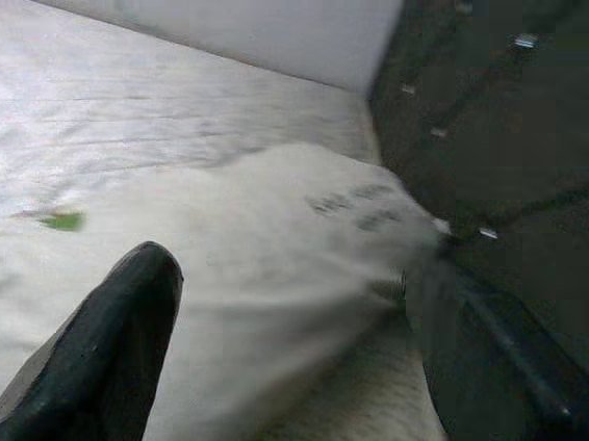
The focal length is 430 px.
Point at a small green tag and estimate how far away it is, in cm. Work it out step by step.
Position in the image: (70, 223)
Endpoints: (42, 222), (81, 222)
Size in pixels = 81 - 42 = 39 px
Actual size ≈ 4.0 cm
Depth = focal length · actual size / size in pixels = 430 · 4.0 / 39 = 44.1 cm
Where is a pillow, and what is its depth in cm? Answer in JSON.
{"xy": [293, 238], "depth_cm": 42.7}
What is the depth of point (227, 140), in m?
0.909
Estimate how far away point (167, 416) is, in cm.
29.6
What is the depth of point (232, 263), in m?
0.383
